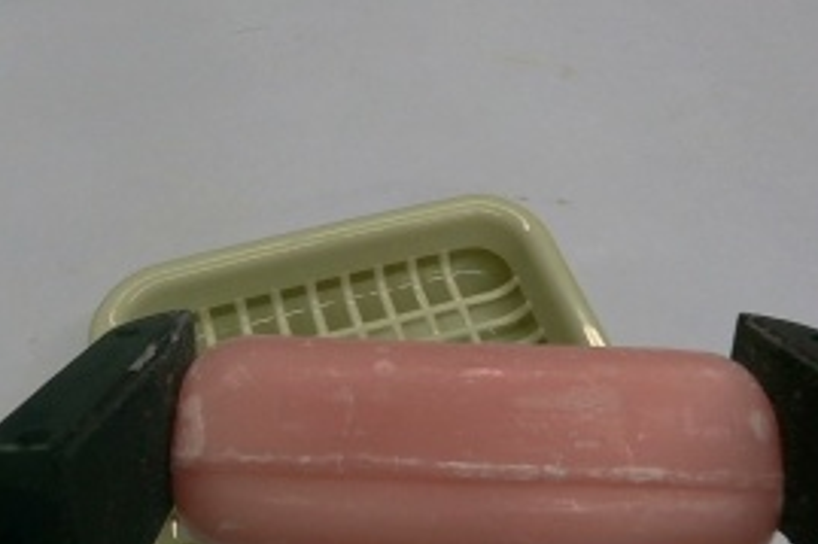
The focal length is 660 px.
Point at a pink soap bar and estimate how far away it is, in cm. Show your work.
Pixel: (369, 454)
Opposite edges: (174, 447), (779, 465)
Apparent span = √((779 - 174)² + (465 - 447)²) = 605 px
Physical span ≈ 7.3 cm
Distance from the camera = focal length · physical span / apparent span = 660 · 7.3 / 605 = 8.0 cm
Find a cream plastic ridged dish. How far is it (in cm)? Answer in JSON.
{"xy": [442, 272], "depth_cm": 19.0}
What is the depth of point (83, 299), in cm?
20.1
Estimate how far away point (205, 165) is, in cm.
23.1
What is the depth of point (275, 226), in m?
0.219
